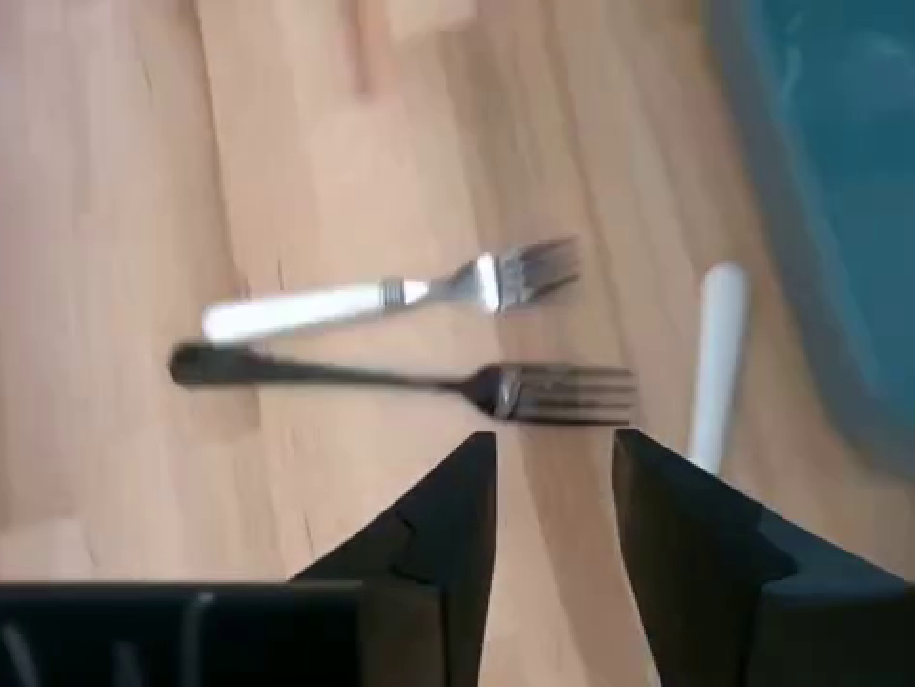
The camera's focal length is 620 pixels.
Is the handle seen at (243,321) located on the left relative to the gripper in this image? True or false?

true

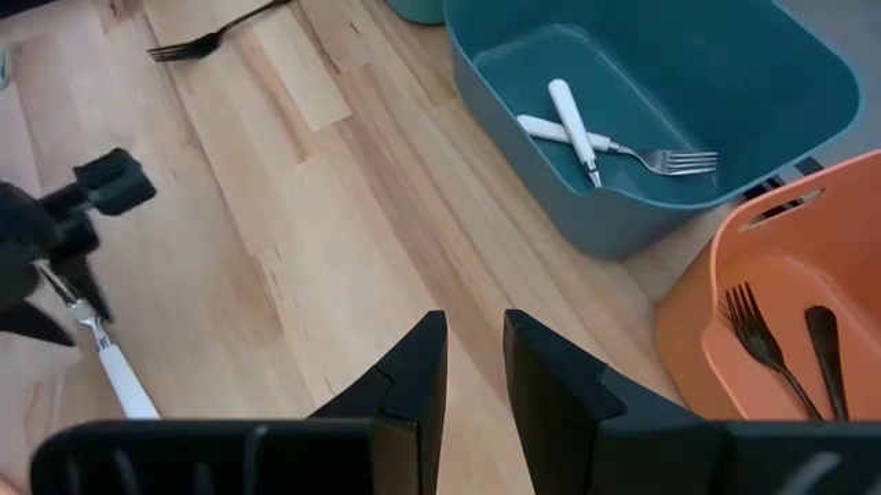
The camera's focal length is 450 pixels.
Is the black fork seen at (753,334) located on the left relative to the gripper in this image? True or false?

false

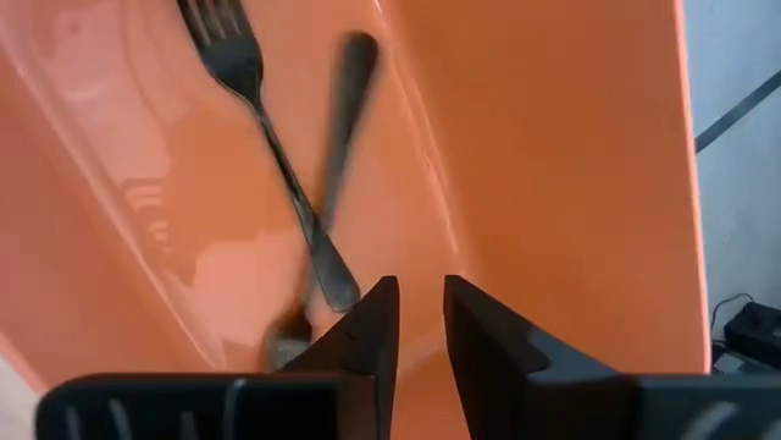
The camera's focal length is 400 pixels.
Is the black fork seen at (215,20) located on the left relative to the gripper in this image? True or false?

true

